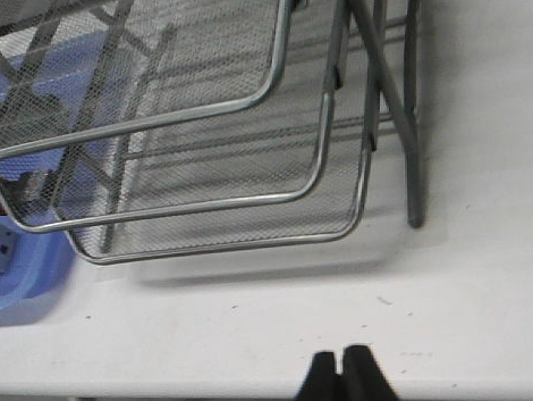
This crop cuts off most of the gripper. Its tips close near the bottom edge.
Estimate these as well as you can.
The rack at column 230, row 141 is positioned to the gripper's left.
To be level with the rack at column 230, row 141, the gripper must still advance 39 cm.
